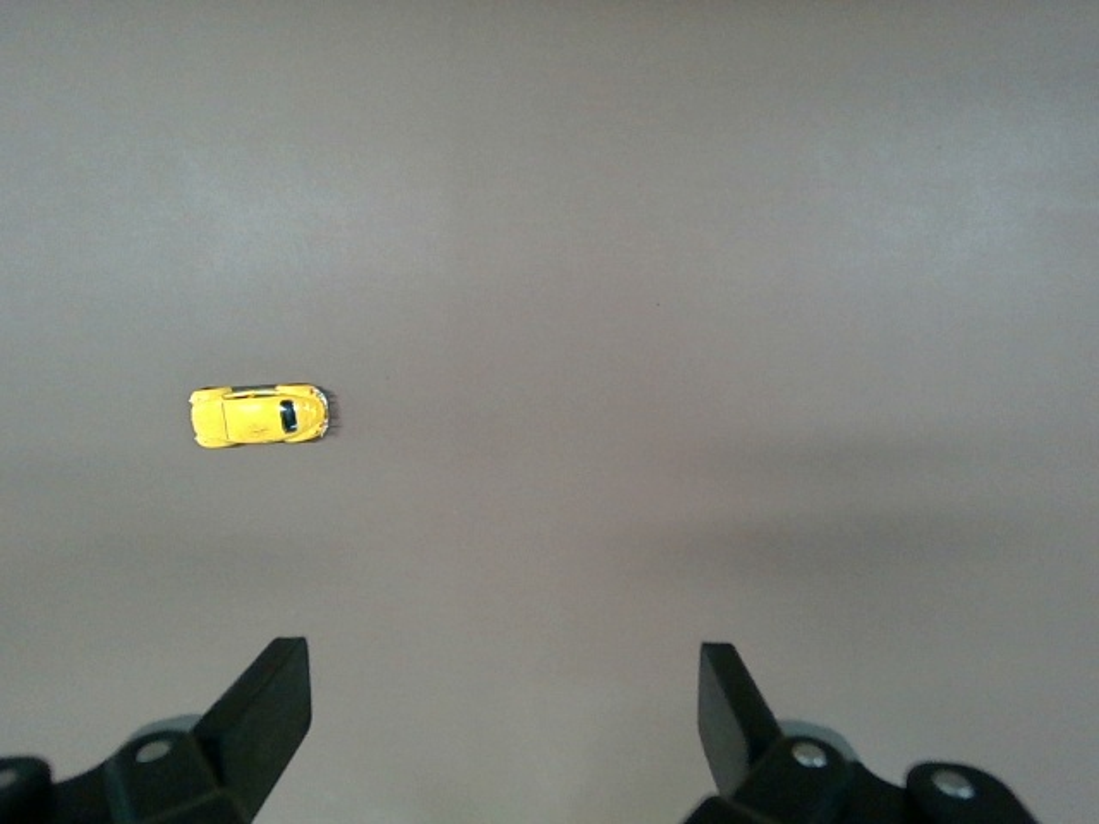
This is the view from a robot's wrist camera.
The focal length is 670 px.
camera to the yellow beetle car @ x=272, y=412 distance pls
a. 51 centimetres
b. 240 centimetres
c. 111 centimetres
Answer: a.
How about the yellow beetle car @ x=272, y=412, does it exceed 3 centimetres across?
a. No
b. Yes
Answer: b.
Longest side of the yellow beetle car @ x=272, y=412 — how long?
a. 44 centimetres
b. 10 centimetres
c. 21 centimetres
d. 5 centimetres
Answer: b.
